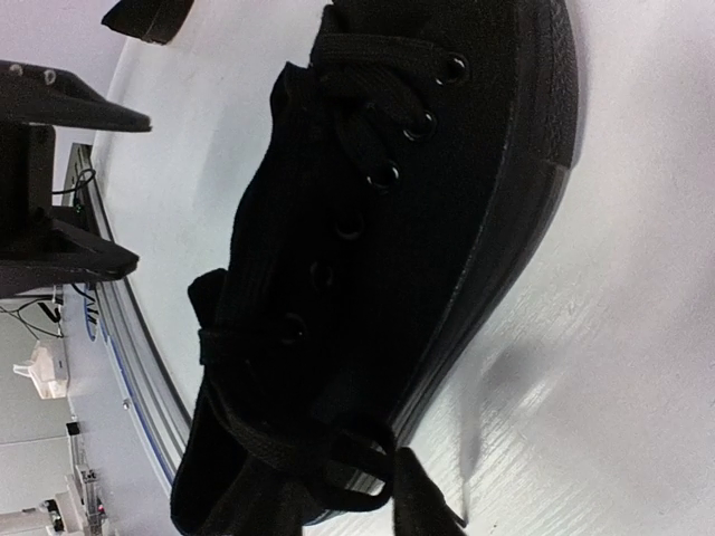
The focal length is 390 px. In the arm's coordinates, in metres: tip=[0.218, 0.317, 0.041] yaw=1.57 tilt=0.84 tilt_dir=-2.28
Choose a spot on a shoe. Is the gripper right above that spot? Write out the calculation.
Shoe: at (398, 203)
Going straight down, the gripper lands at: (358, 461)
Error right in the picture ≈ 0.009 m
Error up in the picture ≈ 0.068 m
Picture right, in the arm's axes = (cos(yaw), sin(yaw)) = (cos(1.57), sin(1.57)) = (0.001, 1.000)
Picture up, in the arm's axes = (-sin(yaw), cos(yaw)) = (-1.000, 0.001)
Move = error right × picture right + error up × picture up = 0.009 × (0.001, 1.000) + 0.068 × (-1.000, 0.001) = (-0.068, 0.009) m
Target = tip + move = (0.218, 0.317) + (-0.068, 0.009) = (0.150, 0.326) m
Length of the move = √((-0.068)² + 0.009²) = 0.069 m
Lined up (within 0.02 m)? 0.069 ≥ 0.02, so no
